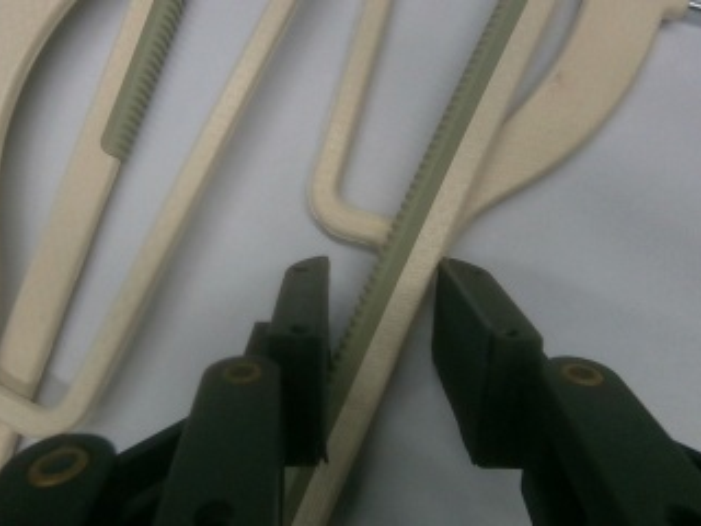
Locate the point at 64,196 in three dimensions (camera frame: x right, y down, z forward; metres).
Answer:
(-0.072, -0.017, 0.118)

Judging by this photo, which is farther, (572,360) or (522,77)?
(522,77)

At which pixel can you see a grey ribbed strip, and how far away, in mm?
(419, 204), 113 mm

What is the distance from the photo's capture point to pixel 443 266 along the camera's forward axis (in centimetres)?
9.6

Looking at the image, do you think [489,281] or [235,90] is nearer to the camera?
[489,281]

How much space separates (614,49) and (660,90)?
15 millimetres

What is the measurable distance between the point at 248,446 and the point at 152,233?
0.078m

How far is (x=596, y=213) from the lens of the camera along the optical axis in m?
0.116

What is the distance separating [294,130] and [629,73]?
0.085 metres

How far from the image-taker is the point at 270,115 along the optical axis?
12.0cm

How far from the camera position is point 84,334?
114 millimetres

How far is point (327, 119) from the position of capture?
0.393 feet

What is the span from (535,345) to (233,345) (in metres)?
0.070

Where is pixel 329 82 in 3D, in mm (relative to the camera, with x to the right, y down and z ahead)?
(-5, -46, 121)

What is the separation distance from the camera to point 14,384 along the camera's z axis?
0.112 m

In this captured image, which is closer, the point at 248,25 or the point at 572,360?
the point at 572,360

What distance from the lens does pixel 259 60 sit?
0.399 ft

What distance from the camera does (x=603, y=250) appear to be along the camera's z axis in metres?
0.115
